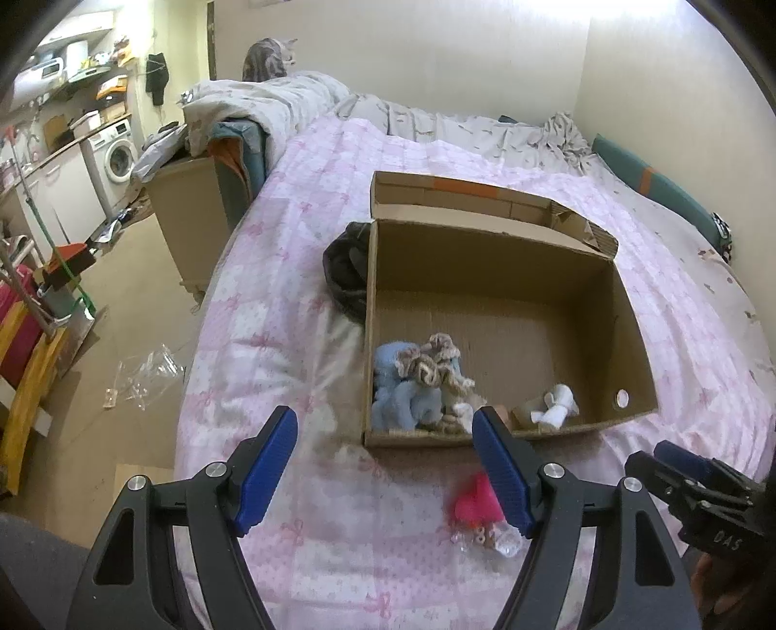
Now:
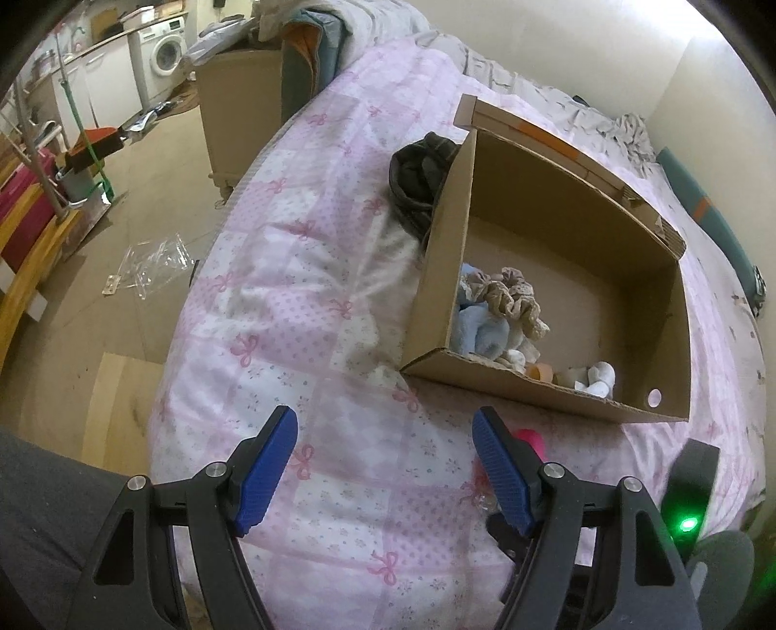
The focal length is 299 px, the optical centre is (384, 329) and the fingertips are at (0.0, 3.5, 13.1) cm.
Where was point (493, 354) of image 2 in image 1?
[431, 417]
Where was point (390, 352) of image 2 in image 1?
[350, 432]
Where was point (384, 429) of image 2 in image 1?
[355, 496]
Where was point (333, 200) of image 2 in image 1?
[280, 309]
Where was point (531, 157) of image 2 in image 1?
[432, 228]
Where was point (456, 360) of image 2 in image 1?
[387, 439]
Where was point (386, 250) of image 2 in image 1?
[334, 343]
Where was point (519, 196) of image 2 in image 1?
[434, 264]
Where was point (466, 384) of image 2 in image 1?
[420, 444]
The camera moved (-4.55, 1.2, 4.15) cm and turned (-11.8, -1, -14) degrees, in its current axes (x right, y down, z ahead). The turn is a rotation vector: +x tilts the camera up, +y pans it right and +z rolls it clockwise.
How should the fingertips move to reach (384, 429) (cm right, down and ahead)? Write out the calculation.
Same point in image 1: (355, 496)
Lens distortion: too large to triangulate
Estimated depth: about 19.8 cm
Right of the camera: about 0.0 cm
Down from the camera: about 6.9 cm
From the fingertips = (right, down, depth) - fingertips = (0.0, 6.9, 19.8) - (0.0, 3.5, 13.1) = (0.0, 3.4, 6.7) cm
Would the fingertips close on that exact spot? no
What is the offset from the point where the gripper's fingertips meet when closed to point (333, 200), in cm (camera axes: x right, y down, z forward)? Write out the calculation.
Same point in image 1: (280, 309)
Lens distortion: small
Corrected for the turn = (280, 309) rotated by (11.8, 1, 14) degrees = (297, 221)
Disparity in x = 297 - 333 = -36 px
Pixels from centre = 297 - 384 = -87 px
Depth = (focal length * move right - pixels from centre * move ahead) / disparity = (299 * (-4.55) - (-87) * 4.15) / (-36) = (-1360.45 - (-361.05)) / (-36) = -999.4 / (-36) = 27.8 cm
Right of the camera: about -5.1 cm
Down from the camera: about -12.9 cm
From the fingertips = (right, down, depth) - fingertips = (-5.1, -12.9, 27.8) - (0.0, 3.5, 13.1) = (-5.1, -16.4, 14.7) cm
Would the fingertips close on that exact spot? no
